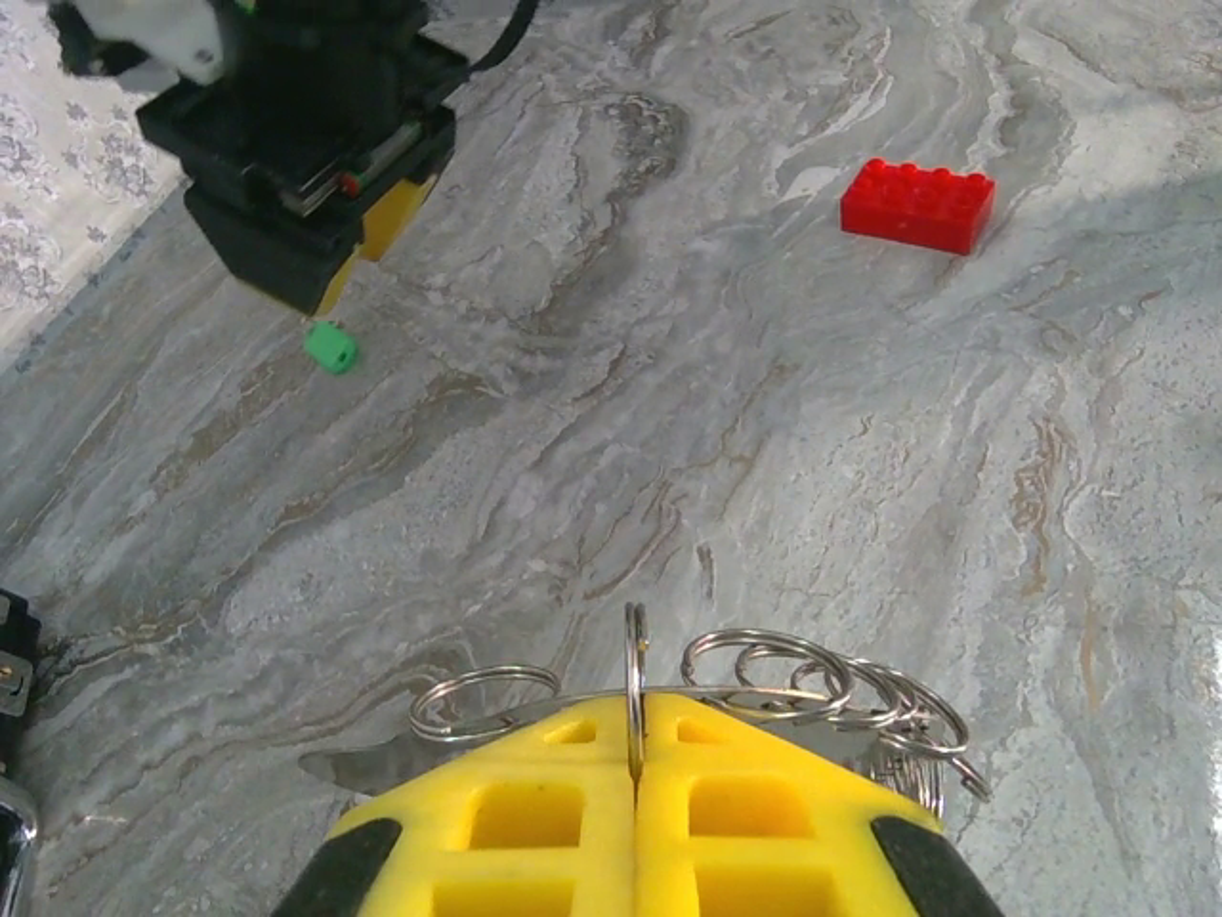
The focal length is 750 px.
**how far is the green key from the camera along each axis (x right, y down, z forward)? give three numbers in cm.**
(-16.5, -6.5, 42.8)

